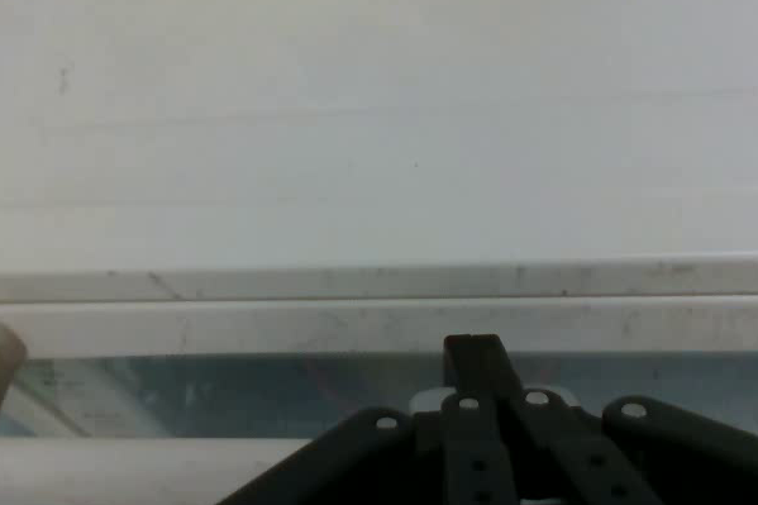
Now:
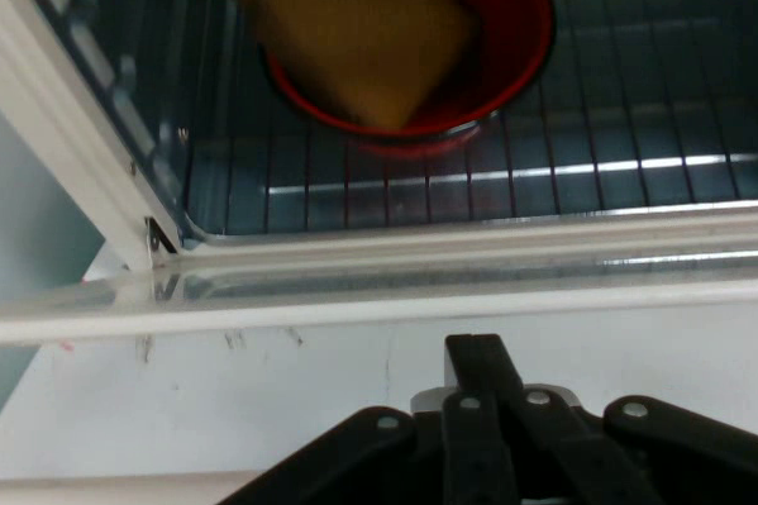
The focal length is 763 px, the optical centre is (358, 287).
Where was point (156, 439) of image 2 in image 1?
out of view
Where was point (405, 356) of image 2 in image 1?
out of view
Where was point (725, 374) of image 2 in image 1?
out of view
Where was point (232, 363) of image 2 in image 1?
out of view
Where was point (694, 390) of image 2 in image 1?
out of view
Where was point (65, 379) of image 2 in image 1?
out of view
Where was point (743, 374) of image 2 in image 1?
out of view
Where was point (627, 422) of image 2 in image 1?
on the gripper
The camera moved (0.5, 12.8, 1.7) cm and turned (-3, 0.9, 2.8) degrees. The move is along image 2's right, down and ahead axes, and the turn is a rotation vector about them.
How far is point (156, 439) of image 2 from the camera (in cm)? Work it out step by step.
Match in image 1: out of view, so can't triangulate
Depth by eye: about 41.5 cm
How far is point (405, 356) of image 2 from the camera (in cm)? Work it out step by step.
Match in image 1: out of view, so can't triangulate
Depth by eye: about 42.1 cm
